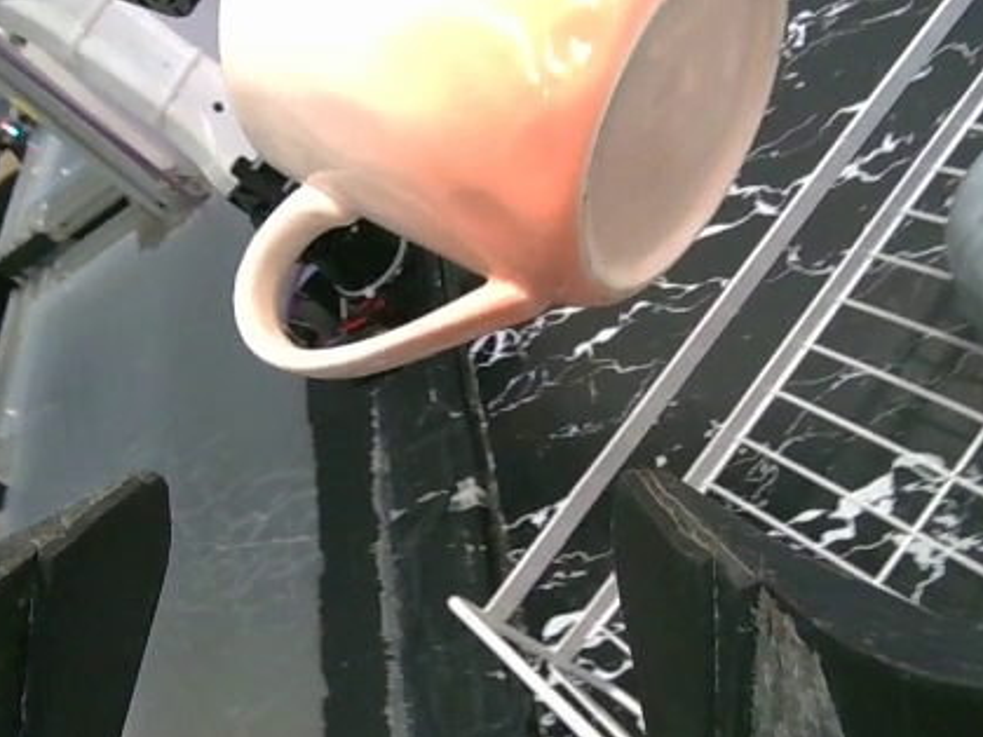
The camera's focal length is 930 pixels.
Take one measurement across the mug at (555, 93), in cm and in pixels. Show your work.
Real size: about 11.7 cm
Endpoints: (231, 93), (770, 93)
Size in the image = 770 - 231 = 539 px
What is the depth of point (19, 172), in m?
1.27
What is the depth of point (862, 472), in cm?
41.9
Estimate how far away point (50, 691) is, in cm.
10.0
